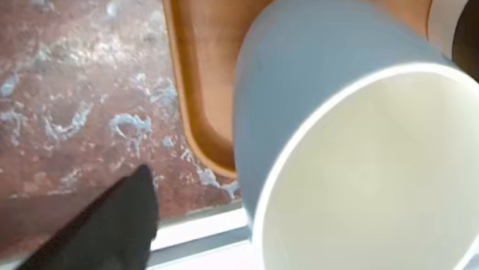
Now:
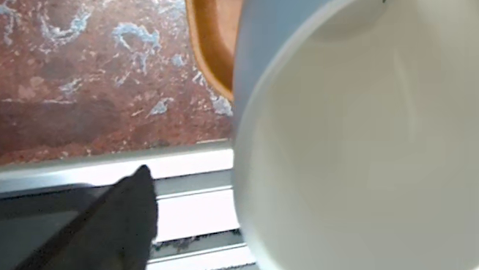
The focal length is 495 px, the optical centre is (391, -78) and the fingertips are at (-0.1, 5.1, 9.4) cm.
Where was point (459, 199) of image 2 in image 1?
[417, 238]
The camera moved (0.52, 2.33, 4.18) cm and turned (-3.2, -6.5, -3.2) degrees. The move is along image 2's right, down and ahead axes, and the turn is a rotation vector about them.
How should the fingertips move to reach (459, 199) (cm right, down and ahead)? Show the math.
Same point in image 1: (417, 238)
Lens distortion: small
With the camera's turn undone = (417, 238) rotated by (3.2, 6.5, 3.2) degrees = (455, 206)
Shift in y = 206 - 199 = 7 px, too small to triangulate
Estimated depth ≈ 13.3 cm
Right of the camera ≈ 1.8 cm
Down from the camera ≈ 7.0 cm
Offset = (right, down, depth) - fingertips = (1.8, 7.0, 13.3) - (-0.1, 5.1, 9.4) = (1.9, 1.9, 3.9) cm
Is that point where the fingertips would close? no
